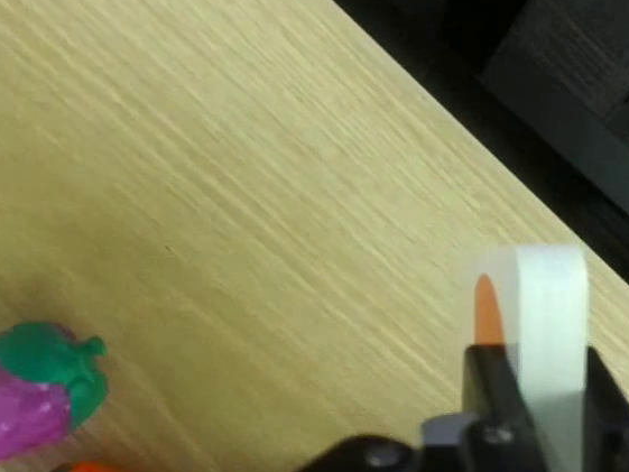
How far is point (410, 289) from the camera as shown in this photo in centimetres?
32.0

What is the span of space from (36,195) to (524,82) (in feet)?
2.91

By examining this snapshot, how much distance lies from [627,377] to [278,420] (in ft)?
0.46

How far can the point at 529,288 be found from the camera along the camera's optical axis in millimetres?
157

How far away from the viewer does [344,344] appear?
0.32 m

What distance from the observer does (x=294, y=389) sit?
31.9 centimetres

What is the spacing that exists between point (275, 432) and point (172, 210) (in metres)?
0.10

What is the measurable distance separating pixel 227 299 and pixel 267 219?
3.5cm

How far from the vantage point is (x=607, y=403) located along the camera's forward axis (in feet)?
0.45

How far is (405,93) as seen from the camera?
326 mm

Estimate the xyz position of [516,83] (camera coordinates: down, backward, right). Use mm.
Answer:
(-204, -1102, 271)

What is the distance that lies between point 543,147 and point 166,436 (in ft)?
3.03

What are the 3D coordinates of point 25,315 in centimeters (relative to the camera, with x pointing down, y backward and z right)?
(3.1, -32.5, -11.0)

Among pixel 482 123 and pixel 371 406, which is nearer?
pixel 371 406

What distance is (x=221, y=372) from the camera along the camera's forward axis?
321 millimetres

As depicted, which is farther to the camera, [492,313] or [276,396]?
[276,396]

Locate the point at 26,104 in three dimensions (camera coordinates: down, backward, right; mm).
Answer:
(-49, -331, -109)

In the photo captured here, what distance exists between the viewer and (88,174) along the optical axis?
0.33m

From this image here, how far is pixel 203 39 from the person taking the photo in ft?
1.08

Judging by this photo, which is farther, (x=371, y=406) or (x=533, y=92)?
(x=533, y=92)

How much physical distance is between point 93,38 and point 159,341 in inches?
4.68

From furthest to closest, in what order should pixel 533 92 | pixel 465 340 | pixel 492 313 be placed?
pixel 533 92, pixel 465 340, pixel 492 313

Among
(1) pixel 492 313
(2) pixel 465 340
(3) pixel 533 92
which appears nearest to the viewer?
(1) pixel 492 313
